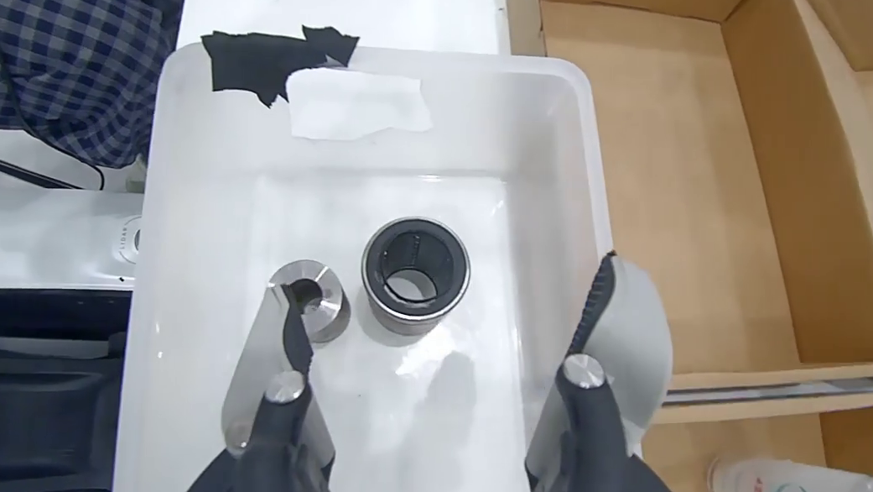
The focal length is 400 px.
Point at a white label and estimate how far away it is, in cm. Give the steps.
Position in the image: (361, 105)
Opposite edges: (288, 104), (426, 104)
Apparent size = 426 - 288 = 138 px
True size ≈ 7.1 cm
Distance from the camera = focal length * true size / apparent size = 400 * 7.1 / 138 = 20.6 cm
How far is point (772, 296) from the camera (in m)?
0.289
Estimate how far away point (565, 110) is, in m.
0.203
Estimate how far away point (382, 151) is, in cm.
25.2
